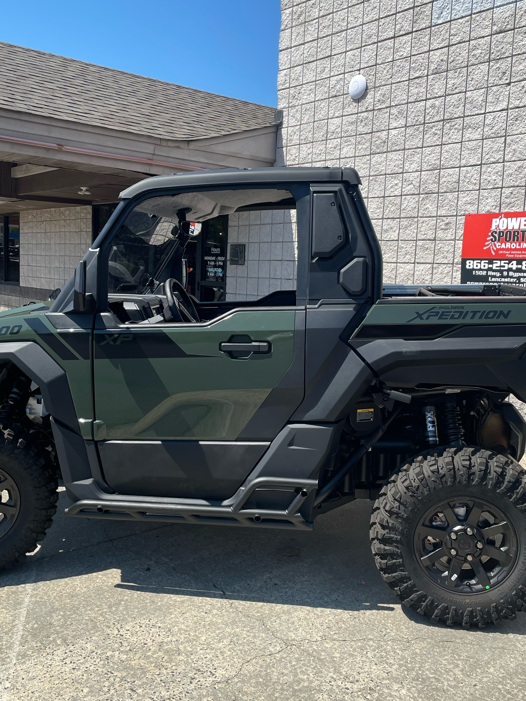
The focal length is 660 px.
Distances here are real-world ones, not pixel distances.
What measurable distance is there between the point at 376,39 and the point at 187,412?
229 inches

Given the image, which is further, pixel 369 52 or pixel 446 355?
pixel 369 52

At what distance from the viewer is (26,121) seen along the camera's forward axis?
26.7 feet

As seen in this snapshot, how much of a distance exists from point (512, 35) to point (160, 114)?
5839mm

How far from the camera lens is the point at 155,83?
12846 millimetres

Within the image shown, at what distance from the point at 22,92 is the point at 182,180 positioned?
6712 mm

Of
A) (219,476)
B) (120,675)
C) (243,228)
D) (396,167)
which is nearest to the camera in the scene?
(120,675)

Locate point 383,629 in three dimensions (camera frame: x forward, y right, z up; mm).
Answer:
(3307, 595, -1378)

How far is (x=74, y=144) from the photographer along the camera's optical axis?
859 centimetres

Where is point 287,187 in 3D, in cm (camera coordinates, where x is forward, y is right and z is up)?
(338, 12, 83)

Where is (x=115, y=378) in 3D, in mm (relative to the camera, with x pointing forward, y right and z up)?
(3448, -769, -144)

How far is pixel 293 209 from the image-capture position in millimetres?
3727

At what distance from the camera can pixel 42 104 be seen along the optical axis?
866 centimetres

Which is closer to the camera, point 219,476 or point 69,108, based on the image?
point 219,476

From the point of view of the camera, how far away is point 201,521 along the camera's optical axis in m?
3.45

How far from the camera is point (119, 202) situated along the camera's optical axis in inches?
139

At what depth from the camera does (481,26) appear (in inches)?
258

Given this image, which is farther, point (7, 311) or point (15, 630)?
point (7, 311)

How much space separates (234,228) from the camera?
8.87 metres

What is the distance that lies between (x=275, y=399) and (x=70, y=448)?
114 centimetres

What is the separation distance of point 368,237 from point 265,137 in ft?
19.7

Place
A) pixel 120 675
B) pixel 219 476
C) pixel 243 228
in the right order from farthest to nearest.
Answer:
pixel 243 228, pixel 219 476, pixel 120 675

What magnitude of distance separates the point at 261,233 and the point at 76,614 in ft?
20.2
